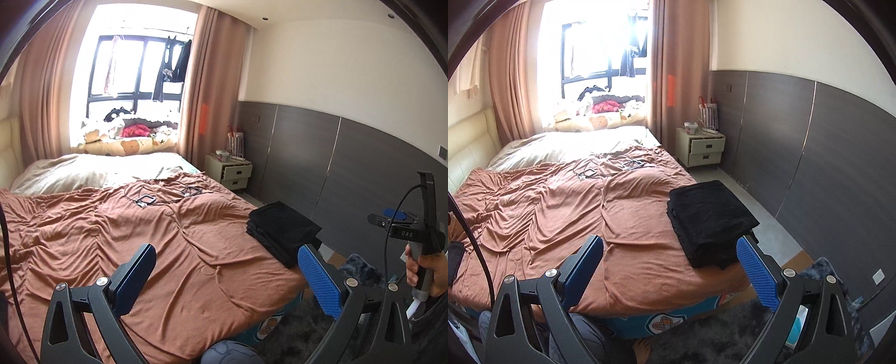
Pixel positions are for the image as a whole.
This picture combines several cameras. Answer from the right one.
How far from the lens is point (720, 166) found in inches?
80.24

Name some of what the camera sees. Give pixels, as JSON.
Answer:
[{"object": "bed", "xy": [593, 218]}]
